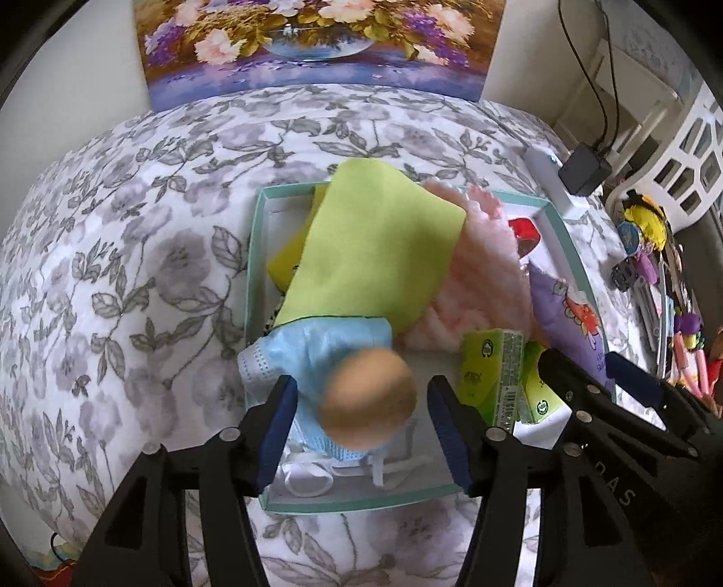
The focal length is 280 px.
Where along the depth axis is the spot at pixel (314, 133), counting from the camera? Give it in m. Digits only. 0.274
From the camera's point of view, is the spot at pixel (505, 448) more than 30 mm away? Yes
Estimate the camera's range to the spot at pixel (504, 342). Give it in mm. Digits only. 136
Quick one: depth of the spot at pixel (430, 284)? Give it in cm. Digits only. 15.8
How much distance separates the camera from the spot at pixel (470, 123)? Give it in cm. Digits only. 32.2
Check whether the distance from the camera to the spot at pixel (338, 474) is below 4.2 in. No
